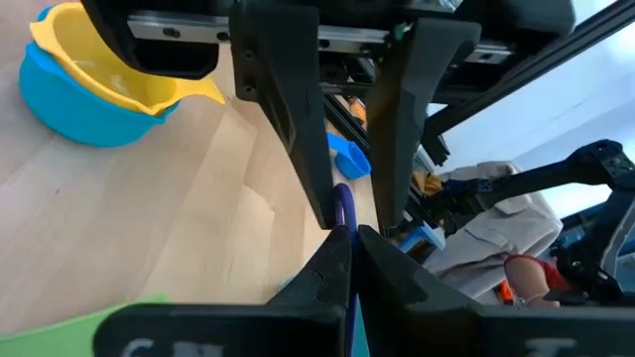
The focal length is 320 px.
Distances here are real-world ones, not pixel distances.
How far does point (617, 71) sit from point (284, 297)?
3.871 metres

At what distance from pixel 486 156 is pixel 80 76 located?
11.959 ft

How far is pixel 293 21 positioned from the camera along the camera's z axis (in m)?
0.119

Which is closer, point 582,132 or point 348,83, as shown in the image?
point 348,83

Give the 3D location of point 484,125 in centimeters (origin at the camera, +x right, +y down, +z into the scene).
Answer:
(165.0, -56.6, 320.5)

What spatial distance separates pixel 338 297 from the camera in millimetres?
60

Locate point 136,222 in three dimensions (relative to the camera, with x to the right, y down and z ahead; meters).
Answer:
(-0.134, 0.030, 0.232)

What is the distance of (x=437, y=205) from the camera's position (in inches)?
32.03

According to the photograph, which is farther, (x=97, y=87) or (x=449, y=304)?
(x=97, y=87)

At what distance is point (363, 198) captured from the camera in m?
0.578

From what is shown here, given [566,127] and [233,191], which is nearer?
[233,191]

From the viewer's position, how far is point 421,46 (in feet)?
0.433

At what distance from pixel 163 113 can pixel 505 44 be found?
0.706 feet

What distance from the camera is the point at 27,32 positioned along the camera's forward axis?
0.748 feet

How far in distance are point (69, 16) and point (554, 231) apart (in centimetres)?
125.6

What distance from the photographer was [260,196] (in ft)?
1.137

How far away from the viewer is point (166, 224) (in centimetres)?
24.6

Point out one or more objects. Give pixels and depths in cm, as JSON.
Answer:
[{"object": "light blue cup", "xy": [351, 161], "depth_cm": 53.1}]
